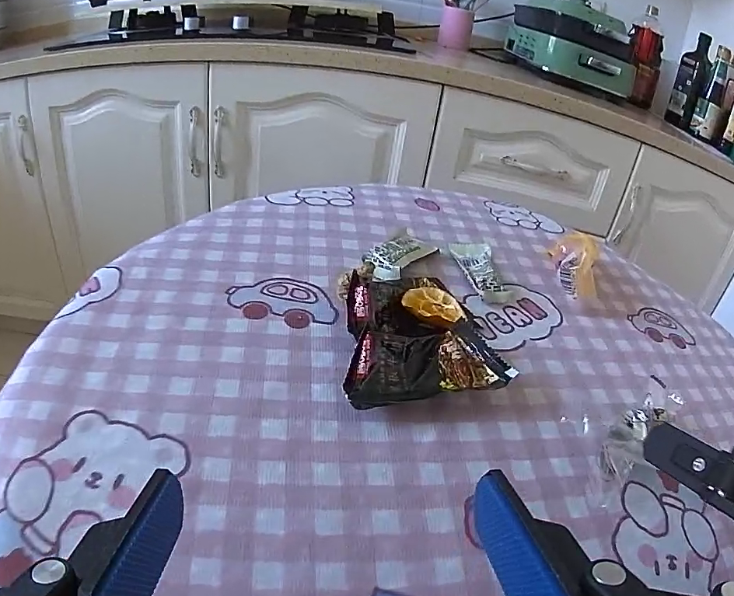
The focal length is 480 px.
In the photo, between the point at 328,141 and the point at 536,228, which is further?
the point at 328,141

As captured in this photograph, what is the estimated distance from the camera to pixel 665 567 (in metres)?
0.173

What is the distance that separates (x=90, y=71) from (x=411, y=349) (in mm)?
849

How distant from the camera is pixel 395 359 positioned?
24.3cm

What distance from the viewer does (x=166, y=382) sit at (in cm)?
22.5

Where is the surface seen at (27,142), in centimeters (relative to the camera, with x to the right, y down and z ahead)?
(-70.3, -35.6, 79.6)

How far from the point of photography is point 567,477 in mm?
214

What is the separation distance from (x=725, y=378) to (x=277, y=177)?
77.7 cm

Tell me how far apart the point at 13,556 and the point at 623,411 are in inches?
12.87

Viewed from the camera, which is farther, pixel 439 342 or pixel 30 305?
pixel 30 305

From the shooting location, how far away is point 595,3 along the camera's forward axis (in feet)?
3.534

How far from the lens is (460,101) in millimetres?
773

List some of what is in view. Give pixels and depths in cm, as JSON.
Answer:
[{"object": "pink checked cloth", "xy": [249, 468], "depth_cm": 19.4}, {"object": "green appliance", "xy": [576, 45], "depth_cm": 80.3}, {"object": "orange wrapper", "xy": [576, 263], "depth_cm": 32.2}, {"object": "pink utensil cup", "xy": [456, 22], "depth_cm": 103.1}]

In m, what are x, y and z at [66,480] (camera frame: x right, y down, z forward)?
(-0.130, 0.077, 0.168)

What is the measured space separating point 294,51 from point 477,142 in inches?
13.88

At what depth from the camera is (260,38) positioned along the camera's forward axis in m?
0.766

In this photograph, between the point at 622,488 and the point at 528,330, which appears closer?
the point at 622,488

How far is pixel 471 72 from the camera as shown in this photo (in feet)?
2.428
